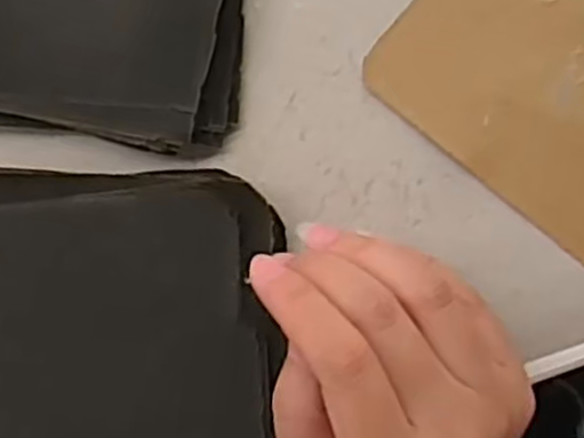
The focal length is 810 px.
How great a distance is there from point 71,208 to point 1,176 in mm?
34

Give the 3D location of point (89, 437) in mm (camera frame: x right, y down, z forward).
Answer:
(-75, 80, 322)

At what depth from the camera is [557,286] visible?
0.951ft

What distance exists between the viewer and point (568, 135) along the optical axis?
28.9 cm

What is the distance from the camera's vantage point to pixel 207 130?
31.3cm

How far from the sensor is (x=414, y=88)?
0.302 metres

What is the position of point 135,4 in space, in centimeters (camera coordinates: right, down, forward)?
(-6.0, -8.4, 31.0)

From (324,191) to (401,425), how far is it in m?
0.098

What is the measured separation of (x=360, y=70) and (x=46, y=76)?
4.90 inches

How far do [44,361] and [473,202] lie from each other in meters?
0.175

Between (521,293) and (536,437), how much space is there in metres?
0.583

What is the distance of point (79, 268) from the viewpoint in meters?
0.325

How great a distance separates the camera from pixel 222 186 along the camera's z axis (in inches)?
12.16

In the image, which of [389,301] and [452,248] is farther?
[452,248]

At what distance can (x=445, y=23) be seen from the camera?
0.298 metres

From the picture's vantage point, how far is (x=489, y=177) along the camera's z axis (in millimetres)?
296

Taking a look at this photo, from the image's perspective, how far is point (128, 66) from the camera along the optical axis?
31.2cm

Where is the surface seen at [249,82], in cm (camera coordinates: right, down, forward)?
(-1.6, -5.5, 32.1)

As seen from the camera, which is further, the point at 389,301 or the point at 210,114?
the point at 210,114

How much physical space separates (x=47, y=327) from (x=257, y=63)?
0.429 feet
